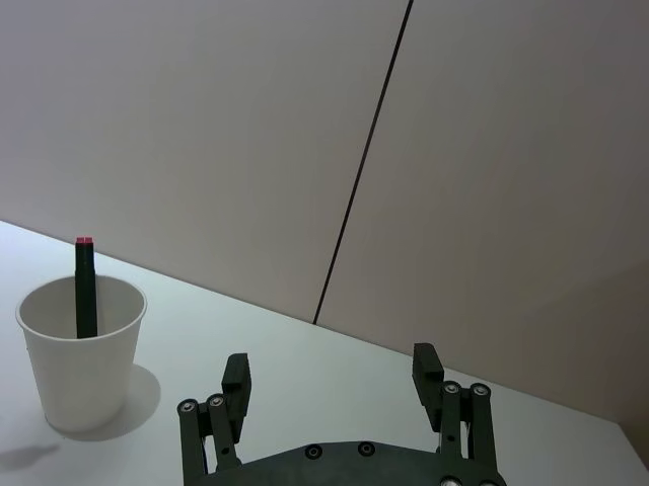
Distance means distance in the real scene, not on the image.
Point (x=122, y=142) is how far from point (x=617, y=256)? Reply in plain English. I get 57.1 cm.
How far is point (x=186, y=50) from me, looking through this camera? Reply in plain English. Its depth is about 42.9 cm.
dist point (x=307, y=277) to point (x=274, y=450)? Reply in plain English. About 20.5 cm.
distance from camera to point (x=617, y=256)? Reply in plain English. 40.3 cm.
